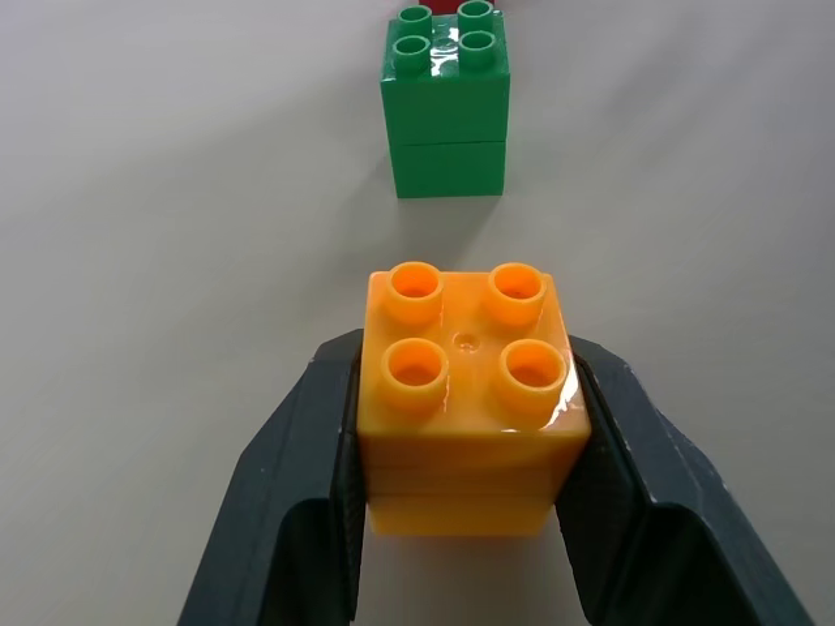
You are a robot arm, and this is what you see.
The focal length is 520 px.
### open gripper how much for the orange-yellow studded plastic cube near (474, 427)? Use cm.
3.1 cm, roughly.

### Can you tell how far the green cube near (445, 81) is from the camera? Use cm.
Roughly 12.5 cm.

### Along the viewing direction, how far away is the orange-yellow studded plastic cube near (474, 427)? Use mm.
Roughly 68 mm from the viewpoint.

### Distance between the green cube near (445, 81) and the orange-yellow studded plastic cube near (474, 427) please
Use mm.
approx 92 mm

